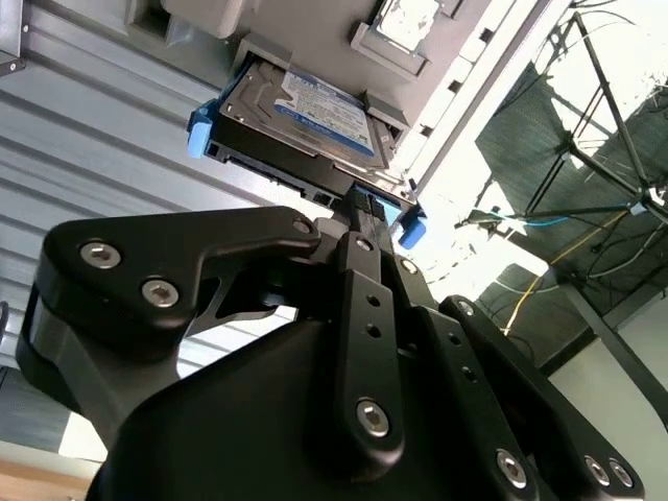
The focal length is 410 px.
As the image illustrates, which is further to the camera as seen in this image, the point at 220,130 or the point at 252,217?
the point at 220,130

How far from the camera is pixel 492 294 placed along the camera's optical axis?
149.9 centimetres

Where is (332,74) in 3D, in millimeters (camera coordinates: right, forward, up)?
(0, 306, 129)

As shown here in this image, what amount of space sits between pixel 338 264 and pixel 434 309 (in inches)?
1.13

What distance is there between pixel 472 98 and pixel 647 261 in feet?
4.785

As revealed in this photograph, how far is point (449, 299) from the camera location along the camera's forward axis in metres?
0.120

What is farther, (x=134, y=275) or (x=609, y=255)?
(x=609, y=255)

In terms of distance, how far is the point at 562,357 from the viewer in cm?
165.9

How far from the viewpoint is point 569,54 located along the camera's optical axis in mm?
1075

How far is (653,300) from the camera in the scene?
1137 millimetres

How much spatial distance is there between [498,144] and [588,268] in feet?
1.932

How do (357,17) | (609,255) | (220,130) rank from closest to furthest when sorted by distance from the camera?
(220,130) → (357,17) → (609,255)

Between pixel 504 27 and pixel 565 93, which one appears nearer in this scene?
pixel 504 27

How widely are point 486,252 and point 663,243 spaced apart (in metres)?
0.584

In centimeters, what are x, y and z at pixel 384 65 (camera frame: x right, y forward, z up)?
(3.7, 29.3, 13.1)

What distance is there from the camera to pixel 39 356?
81 mm

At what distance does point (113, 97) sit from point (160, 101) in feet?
0.118

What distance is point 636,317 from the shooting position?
115.9 centimetres

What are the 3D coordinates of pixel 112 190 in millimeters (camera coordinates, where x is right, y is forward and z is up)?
(-196, 364, 51)

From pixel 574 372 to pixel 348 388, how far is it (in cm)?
188.9

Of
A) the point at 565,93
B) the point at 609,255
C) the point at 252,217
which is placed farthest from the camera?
the point at 609,255

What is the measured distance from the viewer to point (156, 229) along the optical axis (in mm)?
87

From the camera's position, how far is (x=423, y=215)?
203 mm
